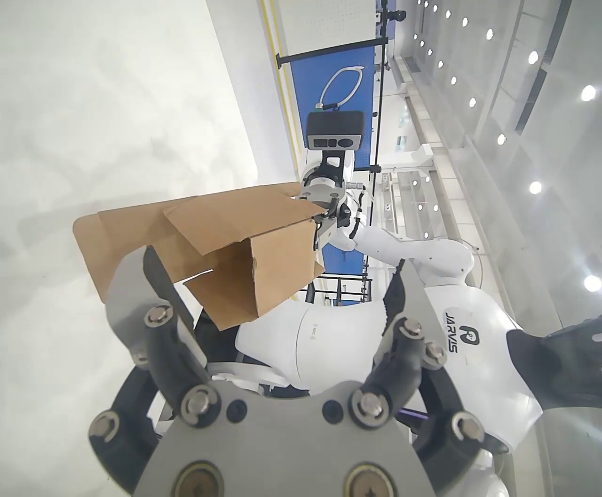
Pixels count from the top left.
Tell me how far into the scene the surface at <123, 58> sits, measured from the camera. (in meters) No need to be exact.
0.29 m
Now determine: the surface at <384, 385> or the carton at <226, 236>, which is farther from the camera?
the carton at <226, 236>
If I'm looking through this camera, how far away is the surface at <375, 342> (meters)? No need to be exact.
0.46 m
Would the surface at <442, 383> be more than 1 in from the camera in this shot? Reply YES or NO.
YES
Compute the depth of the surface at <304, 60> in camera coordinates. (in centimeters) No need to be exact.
245 cm
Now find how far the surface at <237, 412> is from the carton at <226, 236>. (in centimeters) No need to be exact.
14 cm
